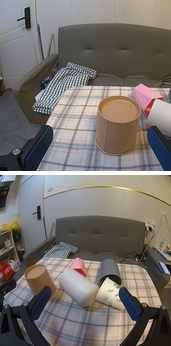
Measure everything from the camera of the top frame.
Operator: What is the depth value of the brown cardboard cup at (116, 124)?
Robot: Around 17 centimetres.
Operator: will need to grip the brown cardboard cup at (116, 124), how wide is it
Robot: Around 7 centimetres.
